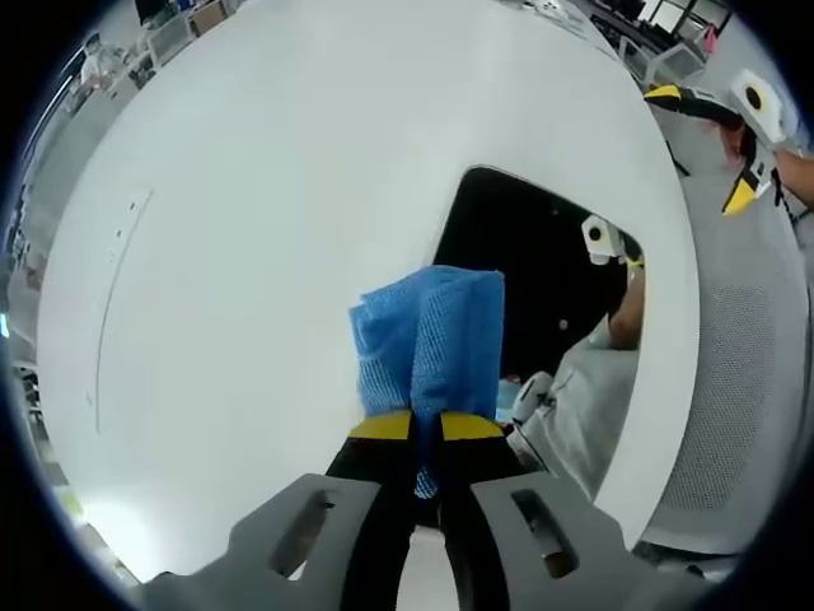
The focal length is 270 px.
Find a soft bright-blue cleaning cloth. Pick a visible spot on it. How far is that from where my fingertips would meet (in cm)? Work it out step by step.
Where the fingertips would meet: pixel (413, 405), depth ≈ 12.4 cm
Soft bright-blue cleaning cloth: pixel (427, 331), depth ≈ 11.5 cm
Forward = object depth − fingertip depth = 11.5 − 12.4 = -0.9 cm
Right of the fingertips ≈ 0.7 cm
Down from the fingertips ≈ -3.7 cm
Distance = √(forward² + right² + down²) = √((-0.9)² + 0.7² + (-3.7)²) = 3.9 cm
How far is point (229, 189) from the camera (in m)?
0.162
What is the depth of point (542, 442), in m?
0.136
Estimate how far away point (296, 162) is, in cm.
16.8
